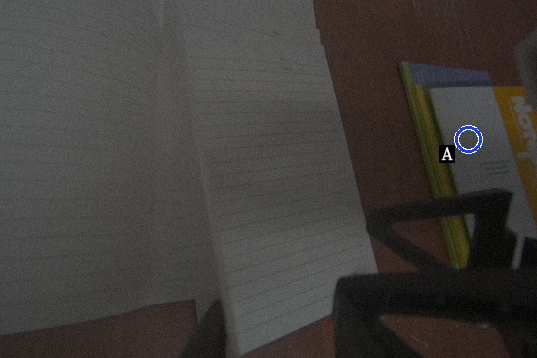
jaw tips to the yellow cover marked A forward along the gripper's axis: 20.8 cm
